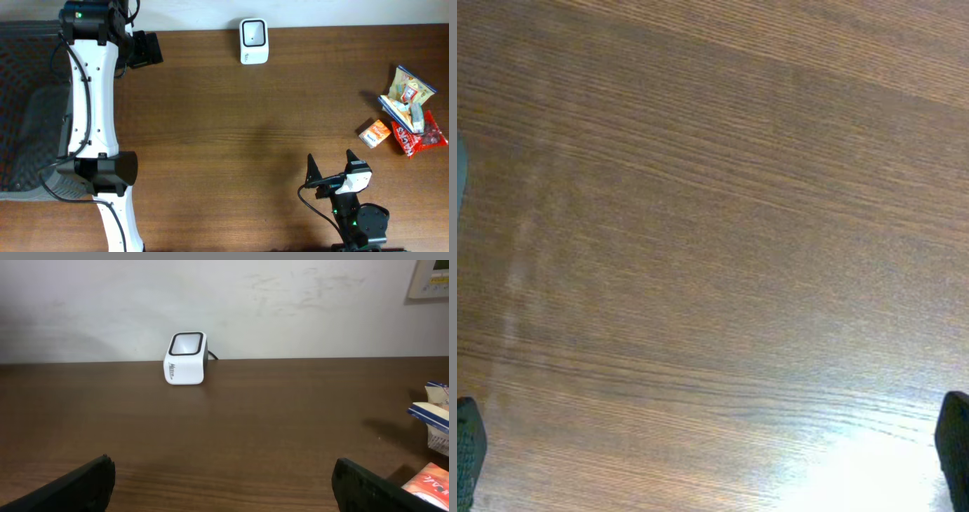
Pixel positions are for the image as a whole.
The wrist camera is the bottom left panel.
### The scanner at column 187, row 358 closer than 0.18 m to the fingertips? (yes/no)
No.

